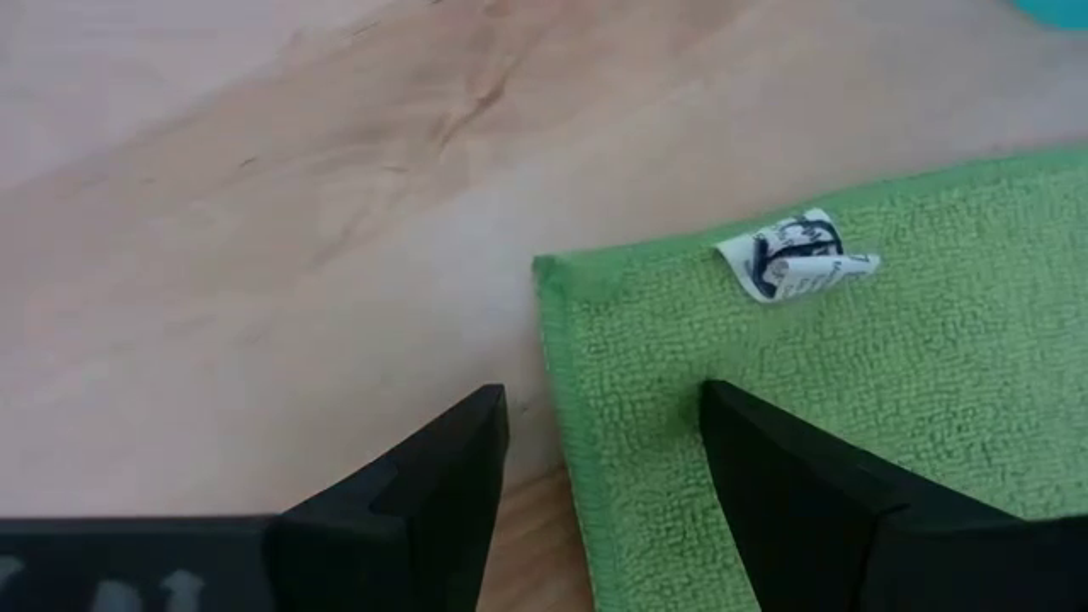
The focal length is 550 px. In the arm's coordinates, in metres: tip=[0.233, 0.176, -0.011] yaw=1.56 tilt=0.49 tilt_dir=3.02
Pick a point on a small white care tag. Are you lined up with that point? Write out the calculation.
Small white care tag: at (794, 257)
Spot straight below the gripper: (599, 407)
Offset right in the image ≈ 0.037 m
Offset up in the image ≈ 0.028 m
Image right, in the arm's axes = (cos(yaw), sin(yaw)) = (cos(1.56), sin(1.56)) = (0.011, 1.000)
Image up, in the arm's axes = (-sin(yaw), cos(yaw)) = (-1.000, 0.011)
Move = offset right * image right + offset up * image up = 0.037 * (0.011, 1.000) + 0.028 * (-1.000, 0.011) = (-0.028, 0.037) m
New position = tip + move = (0.233, 0.176) + (-0.028, 0.037) = (0.205, 0.213) m
Length of the move = sqrt((-0.028)^2 + 0.037^2) = 0.046 m
Lined up (within 0.02 m)? 0.046 >= 0.02, so no
